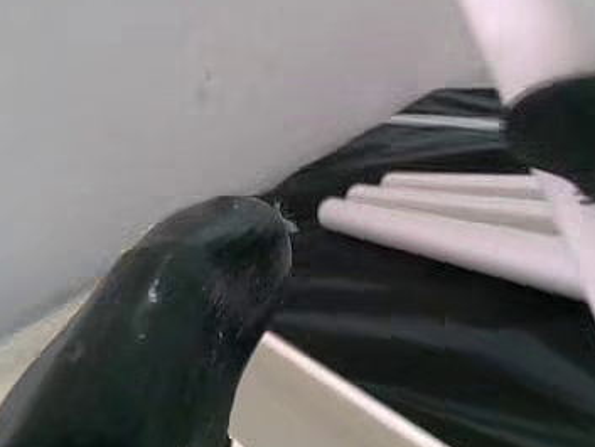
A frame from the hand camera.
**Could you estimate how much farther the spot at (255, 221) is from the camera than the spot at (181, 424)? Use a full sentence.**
Seen from the camera, the spot at (255, 221) lies further off than the spot at (181, 424) by about 25 millimeters.

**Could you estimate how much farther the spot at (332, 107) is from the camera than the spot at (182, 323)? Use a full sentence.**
Seen from the camera, the spot at (332, 107) lies further off than the spot at (182, 323) by about 707 millimeters.

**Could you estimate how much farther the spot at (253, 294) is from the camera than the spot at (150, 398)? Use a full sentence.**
Seen from the camera, the spot at (253, 294) lies further off than the spot at (150, 398) by about 25 millimeters.

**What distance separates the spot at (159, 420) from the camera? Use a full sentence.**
From the lens, the spot at (159, 420) is about 66 millimeters away.

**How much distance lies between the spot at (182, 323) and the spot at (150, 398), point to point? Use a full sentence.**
In the real scene, the spot at (182, 323) and the spot at (150, 398) are separated by 9 millimeters, point to point.

